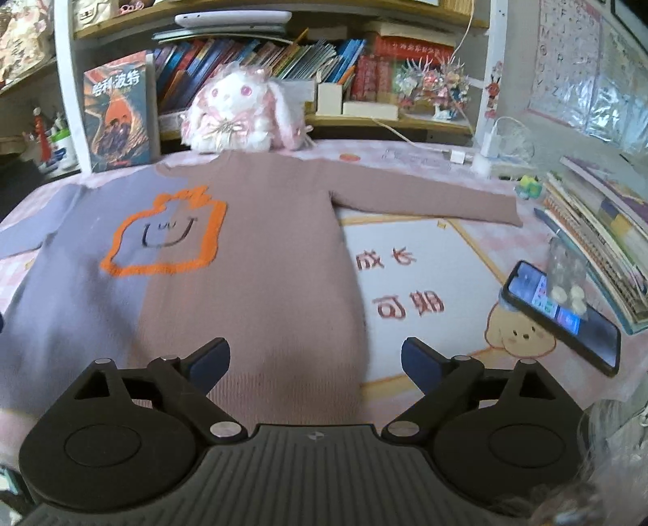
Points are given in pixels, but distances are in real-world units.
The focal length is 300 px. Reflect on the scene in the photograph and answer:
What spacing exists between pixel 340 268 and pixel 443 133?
573mm

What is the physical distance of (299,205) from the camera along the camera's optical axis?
0.342m

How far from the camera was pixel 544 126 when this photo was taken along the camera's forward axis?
85.3 centimetres

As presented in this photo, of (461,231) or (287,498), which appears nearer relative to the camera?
(287,498)

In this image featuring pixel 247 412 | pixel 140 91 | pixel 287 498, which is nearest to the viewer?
pixel 287 498

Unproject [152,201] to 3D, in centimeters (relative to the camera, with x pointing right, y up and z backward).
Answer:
(-21.6, 9.2, -35.9)

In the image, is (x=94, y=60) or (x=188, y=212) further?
(x=94, y=60)

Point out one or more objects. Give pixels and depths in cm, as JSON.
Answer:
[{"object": "pink sleeve", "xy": [425, 200], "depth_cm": 37.9}, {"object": "upright book", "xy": [118, 109], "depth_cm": 43.4}, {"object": "sweater", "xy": [259, 275], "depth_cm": 26.0}, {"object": "phone", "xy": [563, 311], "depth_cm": 21.7}, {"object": "plush rabbit", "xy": [235, 113], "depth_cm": 45.6}]

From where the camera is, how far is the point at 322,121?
571 mm

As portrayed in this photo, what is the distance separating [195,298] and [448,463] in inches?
9.09

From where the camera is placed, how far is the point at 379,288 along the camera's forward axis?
0.260 m

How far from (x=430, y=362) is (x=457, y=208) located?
1.075 feet

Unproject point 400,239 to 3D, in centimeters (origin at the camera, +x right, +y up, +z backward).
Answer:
(9.4, 3.3, -31.6)

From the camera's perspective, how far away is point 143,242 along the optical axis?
0.975 feet

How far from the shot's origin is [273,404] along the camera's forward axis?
0.174 metres

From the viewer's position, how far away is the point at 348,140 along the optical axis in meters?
0.574

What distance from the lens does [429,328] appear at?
0.225 metres
